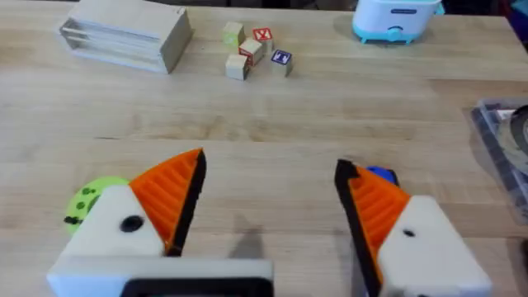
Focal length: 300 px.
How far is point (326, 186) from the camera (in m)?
0.42
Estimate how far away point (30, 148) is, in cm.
43.9
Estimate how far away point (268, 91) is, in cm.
50.5
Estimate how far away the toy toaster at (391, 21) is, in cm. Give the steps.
Real span ≈ 12.6 cm
Edge pixels: (352, 21), (427, 21)
Span in pixels = 427 - 352 = 75 px
Depth = focal length × real span / span in pixels = 300 × 12.6 / 75 = 50.4 cm
